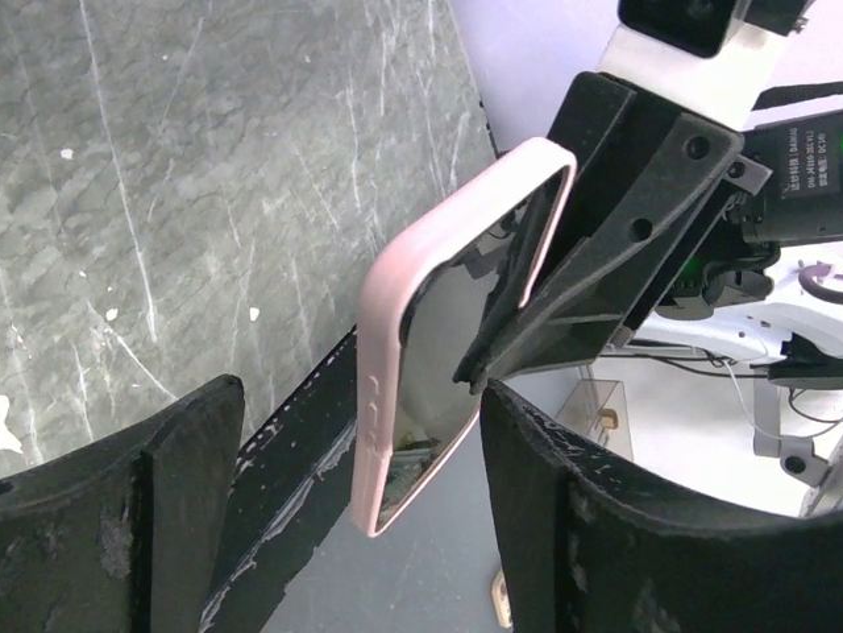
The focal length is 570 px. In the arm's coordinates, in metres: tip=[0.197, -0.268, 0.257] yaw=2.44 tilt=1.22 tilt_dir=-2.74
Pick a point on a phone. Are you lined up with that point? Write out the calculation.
Phone: pixel (440, 271)
Where the gripper would land if it went straight down: (359, 386)
Offset right in the picture ~ -0.014 m, ignoring height (the point only appears right of the landing spot because of the viewpoint)
Offset up in the picture ~ 0.025 m
Picture right, in the arm's axes = (cos(yaw), sin(yaw)) = (cos(2.44), sin(2.44)) = (-0.764, 0.645)
Picture up, in the arm's axes = (-sin(yaw), cos(yaw)) = (-0.645, -0.764)
Move = offset right * picture right + offset up * picture up = -0.014 * (-0.764, 0.645) + 0.025 * (-0.645, -0.764) = (-0.005, -0.028) m
New position = tip + move = (0.197, -0.268) + (-0.005, -0.028) = (0.192, -0.296) m
Length of the move = sqrt((-0.005)**2 + (-0.028)**2) = 0.028 m
Lined up (within 0.02 m)? 0.028 >= 0.02, so no
